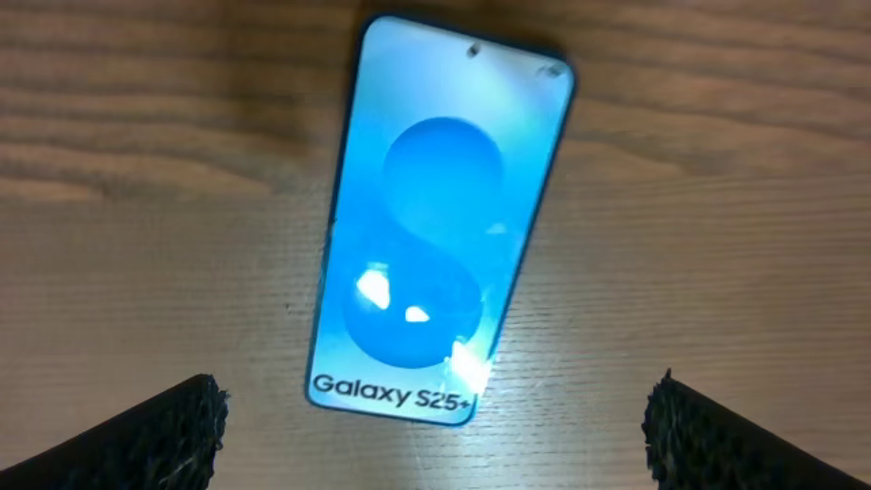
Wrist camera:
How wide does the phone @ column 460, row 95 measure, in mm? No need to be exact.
73 mm
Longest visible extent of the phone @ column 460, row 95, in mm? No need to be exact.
154 mm
